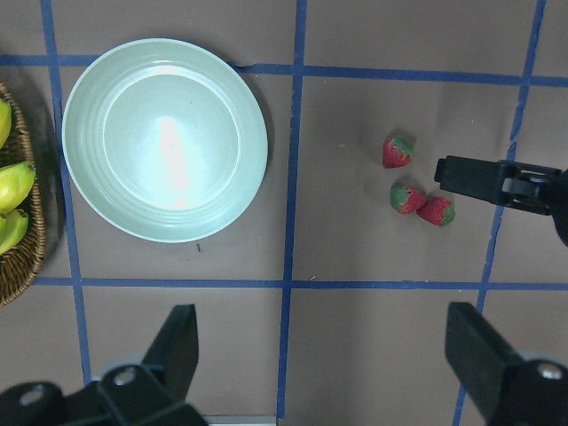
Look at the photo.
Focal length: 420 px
**What's the range from the camera to pixel (419, 339)? No need to be exact.**
51 cm

**How far is pixel (142, 402) from where the picture was taken? No need to be exact.**
9 cm

**What's the distance to pixel (30, 22) from the camera position? No need to be exact.**
39 cm

